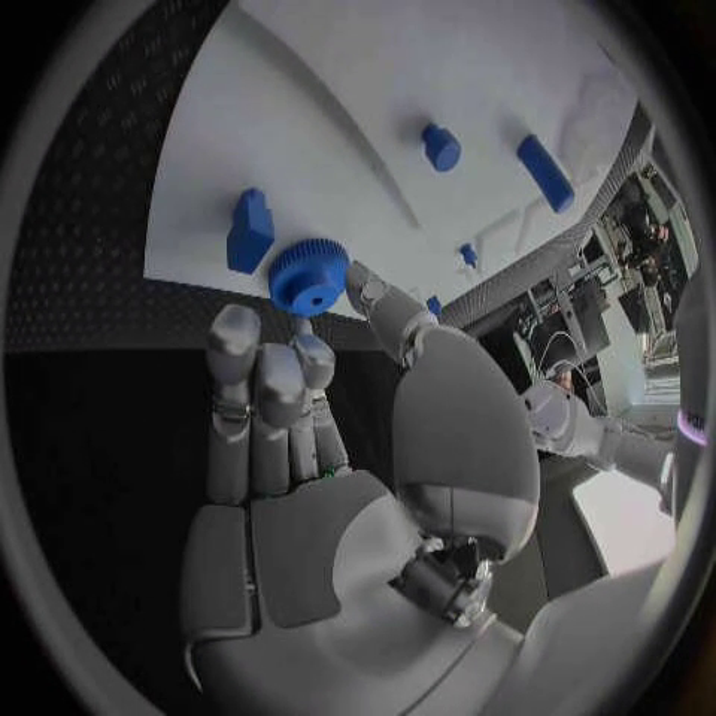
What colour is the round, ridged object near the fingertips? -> Blue
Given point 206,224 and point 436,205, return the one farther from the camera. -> The farther one is point 436,205.
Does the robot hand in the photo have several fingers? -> Yes
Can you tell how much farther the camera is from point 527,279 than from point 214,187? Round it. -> About 13 inches further away.
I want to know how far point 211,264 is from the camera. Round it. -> I'd say 4 inches.
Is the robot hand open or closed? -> Open
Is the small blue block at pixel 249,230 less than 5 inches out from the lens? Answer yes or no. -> yes
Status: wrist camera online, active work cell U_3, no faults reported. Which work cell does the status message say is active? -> The active work cell is U_3.
